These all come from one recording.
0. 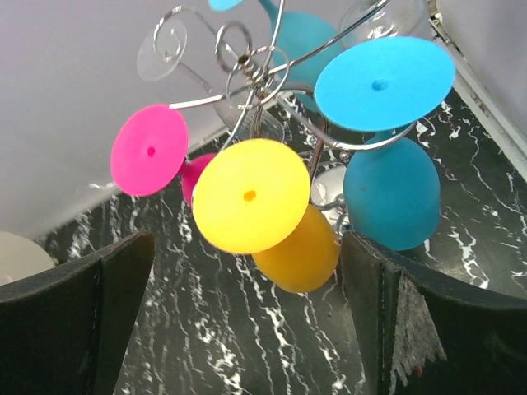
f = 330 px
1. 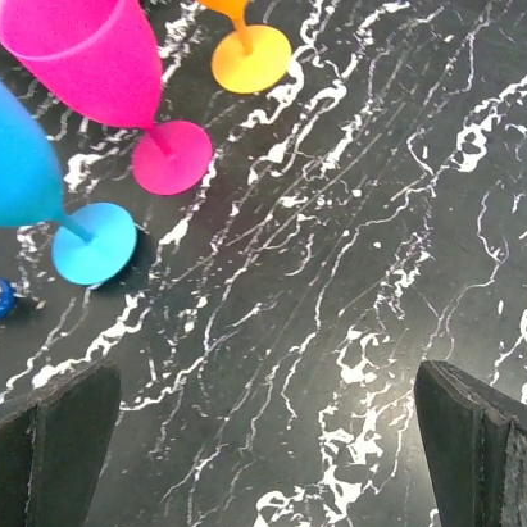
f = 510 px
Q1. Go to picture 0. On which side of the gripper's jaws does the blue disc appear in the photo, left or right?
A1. right

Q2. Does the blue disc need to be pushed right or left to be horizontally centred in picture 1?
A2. right

